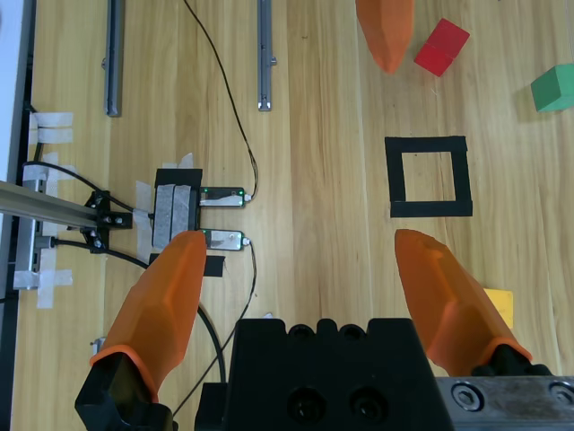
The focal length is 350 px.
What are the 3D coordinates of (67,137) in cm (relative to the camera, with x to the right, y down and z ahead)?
(-27.4, -10.6, 43.6)

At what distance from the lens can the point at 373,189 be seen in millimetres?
433

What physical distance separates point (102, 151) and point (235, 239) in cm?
20.2

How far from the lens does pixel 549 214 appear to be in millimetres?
432

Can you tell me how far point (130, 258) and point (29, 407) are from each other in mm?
203

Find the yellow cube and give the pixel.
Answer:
[500, 304]

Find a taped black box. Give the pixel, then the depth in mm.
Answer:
[175, 211], 407 mm

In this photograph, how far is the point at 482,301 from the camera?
101 millimetres

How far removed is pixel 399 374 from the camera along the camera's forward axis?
0.226ft

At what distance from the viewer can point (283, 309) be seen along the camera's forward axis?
415 mm

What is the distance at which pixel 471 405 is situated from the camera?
2.93 inches

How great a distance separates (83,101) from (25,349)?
1.010 feet

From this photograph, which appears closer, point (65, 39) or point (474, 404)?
point (474, 404)

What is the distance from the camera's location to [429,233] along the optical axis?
1.404 ft

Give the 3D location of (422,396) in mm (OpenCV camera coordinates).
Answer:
(25, 32, 65)

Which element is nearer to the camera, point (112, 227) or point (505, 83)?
point (112, 227)

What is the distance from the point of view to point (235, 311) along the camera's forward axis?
41.4cm

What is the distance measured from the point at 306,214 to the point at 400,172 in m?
0.13

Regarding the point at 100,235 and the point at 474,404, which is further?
the point at 100,235
